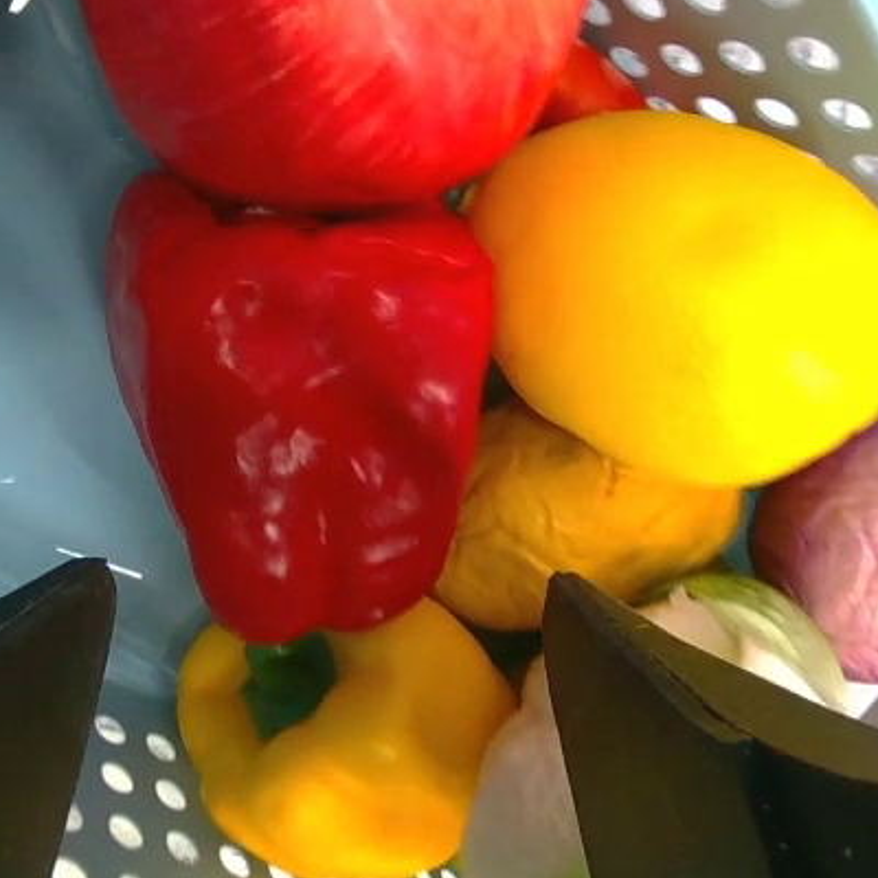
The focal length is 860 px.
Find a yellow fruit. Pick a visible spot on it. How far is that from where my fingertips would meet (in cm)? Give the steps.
Where the fingertips would meet: at (320, 593), depth ≈ 14.9 cm
Yellow fruit: at (705, 293), depth ≈ 14.1 cm
Ahead = object depth - fingertip depth = 14.1 - 14.9 = -0.8 cm
Right of the fingertips ≈ 6.4 cm
Down from the fingertips ≈ -5.0 cm
Distance = √(ahead² + right² + down²) = √((-0.8)² + 6.4² + (-5.0)²) = 8.2 cm
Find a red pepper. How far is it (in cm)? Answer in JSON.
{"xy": [299, 358], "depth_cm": 13.8}
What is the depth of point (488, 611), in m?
0.20
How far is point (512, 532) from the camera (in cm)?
19.5
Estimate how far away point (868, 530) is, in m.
0.20
